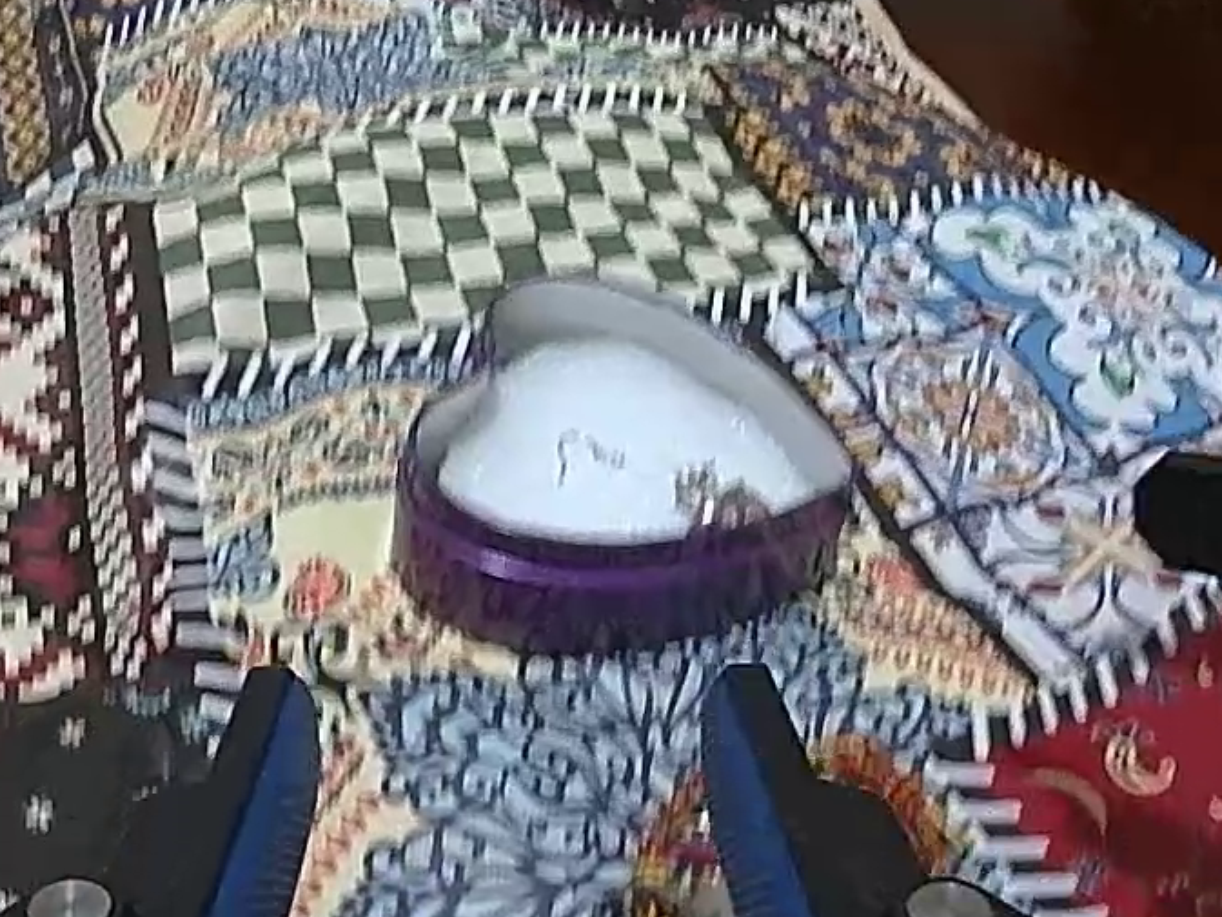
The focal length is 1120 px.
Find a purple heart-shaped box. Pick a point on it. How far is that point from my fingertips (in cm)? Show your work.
Where the fingertips would meet: pixel (511, 708), depth ≈ 13.1 cm
Purple heart-shaped box: pixel (545, 594), depth ≈ 22.2 cm
Ahead = object depth − fingertip depth = 22.2 − 13.1 = 9.1 cm
Right of the fingertips ≈ 0.7 cm
Down from the fingertips ≈ 0.1 cm
Total distance = √(ahead² + right² + down²) = √(9.1² + 0.7² + 0.1²) = 9.1 cm
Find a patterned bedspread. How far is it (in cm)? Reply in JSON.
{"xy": [122, 151], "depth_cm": 49.0}
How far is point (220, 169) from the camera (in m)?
0.358
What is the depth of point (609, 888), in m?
0.189
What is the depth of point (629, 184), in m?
0.369
